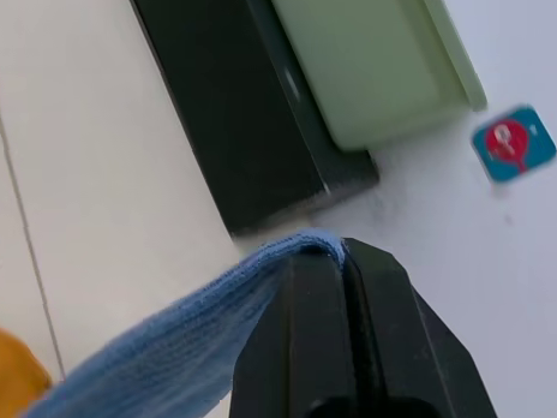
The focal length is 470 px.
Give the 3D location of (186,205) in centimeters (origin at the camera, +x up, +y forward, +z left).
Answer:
(0.3, 42.8, 8.3)

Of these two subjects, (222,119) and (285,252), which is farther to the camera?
(222,119)

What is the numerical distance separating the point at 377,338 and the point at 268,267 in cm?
3.6

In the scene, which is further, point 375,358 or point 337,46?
point 337,46

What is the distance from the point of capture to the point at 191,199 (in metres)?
0.438

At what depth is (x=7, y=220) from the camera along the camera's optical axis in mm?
274

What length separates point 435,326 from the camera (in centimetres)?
7.2

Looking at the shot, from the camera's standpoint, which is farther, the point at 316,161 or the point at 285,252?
the point at 316,161

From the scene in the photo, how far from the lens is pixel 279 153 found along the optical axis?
1.432ft

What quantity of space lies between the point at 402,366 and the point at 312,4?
1.532 ft

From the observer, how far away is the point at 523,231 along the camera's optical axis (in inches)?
20.89

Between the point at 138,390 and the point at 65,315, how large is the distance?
19.3cm

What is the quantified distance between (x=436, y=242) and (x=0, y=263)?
473mm

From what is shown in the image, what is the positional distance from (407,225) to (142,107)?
0.352 meters

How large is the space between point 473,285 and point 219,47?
39.9 centimetres

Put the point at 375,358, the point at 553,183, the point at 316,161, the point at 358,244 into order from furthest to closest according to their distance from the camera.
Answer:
the point at 553,183 → the point at 316,161 → the point at 358,244 → the point at 375,358

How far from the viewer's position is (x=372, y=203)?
61.8 cm

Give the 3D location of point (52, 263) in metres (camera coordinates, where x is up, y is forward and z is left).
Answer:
(-0.033, 0.287, 0.137)

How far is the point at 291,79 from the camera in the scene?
1.488 ft

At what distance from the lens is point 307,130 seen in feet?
1.445

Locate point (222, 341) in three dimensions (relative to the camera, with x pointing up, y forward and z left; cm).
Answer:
(-3.0, 10.6, 1.3)

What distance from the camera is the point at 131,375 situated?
0.359ft

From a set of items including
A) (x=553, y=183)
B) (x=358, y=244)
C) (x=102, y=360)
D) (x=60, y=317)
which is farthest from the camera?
(x=553, y=183)
